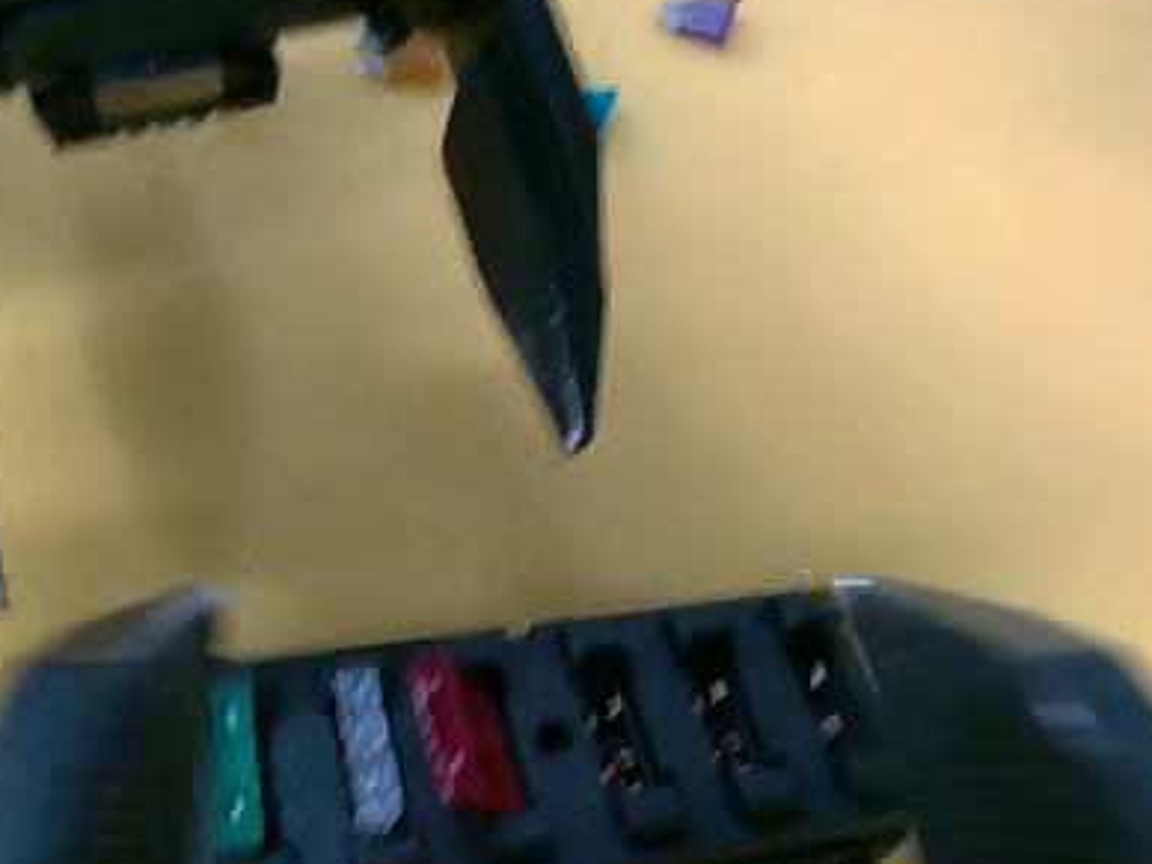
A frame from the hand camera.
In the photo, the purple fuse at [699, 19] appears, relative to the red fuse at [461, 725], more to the right.
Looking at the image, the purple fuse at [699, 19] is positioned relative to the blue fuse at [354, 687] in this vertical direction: up.
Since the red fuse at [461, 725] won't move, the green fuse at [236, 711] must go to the right in the image to meet it.
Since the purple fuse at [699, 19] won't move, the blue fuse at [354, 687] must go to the right in the image to meet it.
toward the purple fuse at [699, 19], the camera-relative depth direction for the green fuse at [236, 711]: farther
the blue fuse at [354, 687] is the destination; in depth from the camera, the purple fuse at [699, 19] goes closer
